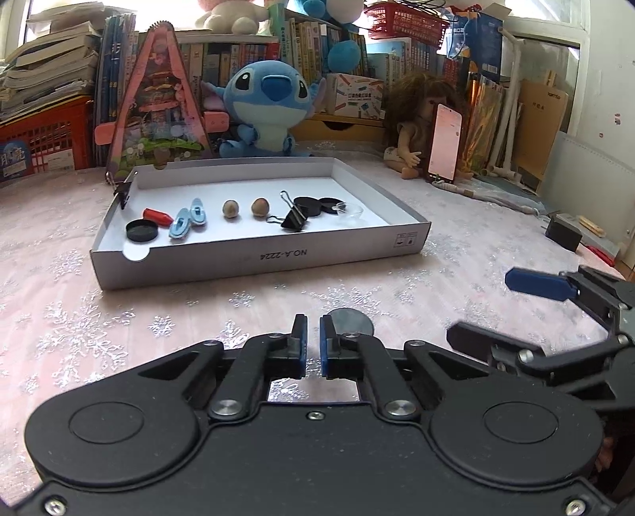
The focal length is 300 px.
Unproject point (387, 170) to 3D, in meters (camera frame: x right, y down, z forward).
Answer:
(0.144, -0.160, 0.567)

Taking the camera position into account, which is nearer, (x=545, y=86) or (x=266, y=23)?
(x=266, y=23)

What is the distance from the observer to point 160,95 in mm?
357

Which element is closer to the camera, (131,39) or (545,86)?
(131,39)

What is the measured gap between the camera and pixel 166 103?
0.367 metres

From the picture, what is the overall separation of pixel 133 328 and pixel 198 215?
0.481 ft

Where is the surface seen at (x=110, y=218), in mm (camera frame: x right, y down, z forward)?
(-188, -29, 223)

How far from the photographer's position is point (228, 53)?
469mm

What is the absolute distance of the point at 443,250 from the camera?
0.310m

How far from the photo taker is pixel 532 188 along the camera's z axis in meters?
0.686

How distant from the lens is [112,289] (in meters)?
0.183

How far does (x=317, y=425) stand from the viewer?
55mm

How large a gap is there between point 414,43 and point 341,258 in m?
0.650

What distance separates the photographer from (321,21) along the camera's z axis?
51.5 cm

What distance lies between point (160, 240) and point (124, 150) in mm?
234

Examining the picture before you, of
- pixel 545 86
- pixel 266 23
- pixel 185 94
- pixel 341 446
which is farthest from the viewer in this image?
pixel 545 86

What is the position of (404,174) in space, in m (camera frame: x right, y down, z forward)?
(0.167, -0.143, 0.532)

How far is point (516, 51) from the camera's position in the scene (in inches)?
22.99

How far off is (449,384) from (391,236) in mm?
207

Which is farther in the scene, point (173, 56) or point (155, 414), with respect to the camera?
point (173, 56)

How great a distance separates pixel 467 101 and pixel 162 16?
823 mm

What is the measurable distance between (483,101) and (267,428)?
2.895 ft

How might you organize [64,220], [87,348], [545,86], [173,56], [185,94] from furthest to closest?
[545,86]
[185,94]
[173,56]
[64,220]
[87,348]
